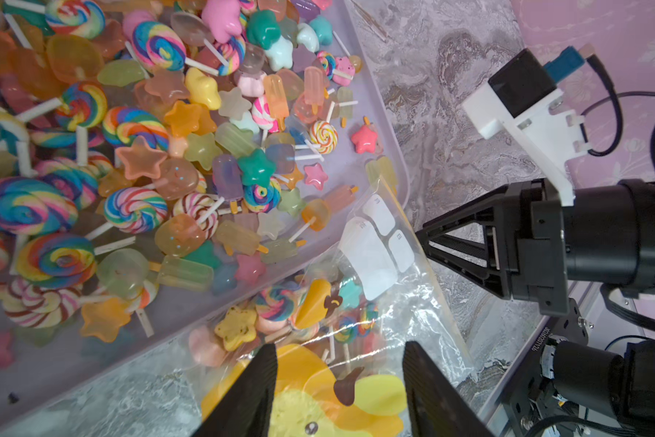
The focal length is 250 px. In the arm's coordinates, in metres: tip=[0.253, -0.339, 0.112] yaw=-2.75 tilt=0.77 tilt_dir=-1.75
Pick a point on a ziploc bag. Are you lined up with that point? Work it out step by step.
Ziploc bag: at (340, 316)
Spot straight below the gripper: (297, 321)
Offset right in the picture ≈ 0.028 m
Offset up in the picture ≈ -0.001 m
Picture right, in the arm's axes = (cos(yaw), sin(yaw)) = (cos(-2.75), sin(-2.75)) = (-0.924, -0.382)
Picture up, in the arm's axes = (-sin(yaw), cos(yaw)) = (0.382, -0.924)
Move = offset right × picture right + offset up × picture up = 0.028 × (-0.924, -0.382) + (-0.001) × (0.382, -0.924) = (-0.026, -0.010) m
Goal = tip + move = (0.253, -0.339) + (-0.026, -0.010) = (0.227, -0.349) m
Distance to move = √((-0.026)² + (-0.010)²) = 0.028 m
Lined up (within 0.02 m)? 0.028 ≥ 0.02, so no
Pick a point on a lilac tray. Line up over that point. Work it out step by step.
Lilac tray: at (54, 374)
Spot straight below the gripper: (297, 321)
Offset right in the picture ≈ -0.113 m
Offset up in the picture ≈ -0.018 m
Picture right, in the arm's axes = (cos(yaw), sin(yaw)) = (cos(-2.75), sin(-2.75)) = (-0.924, -0.382)
Picture up, in the arm's axes = (-sin(yaw), cos(yaw)) = (0.382, -0.924)
Move = offset right × picture right + offset up × picture up = -0.113 × (-0.924, -0.382) + (-0.018) × (0.382, -0.924) = (0.098, 0.060) m
Goal = tip + move = (0.253, -0.339) + (0.098, 0.060) = (0.351, -0.279) m
Distance to move = √(0.098² + 0.060²) = 0.115 m
Lined up before the move (within 0.02 m)? 0.115 ≥ 0.02, so no
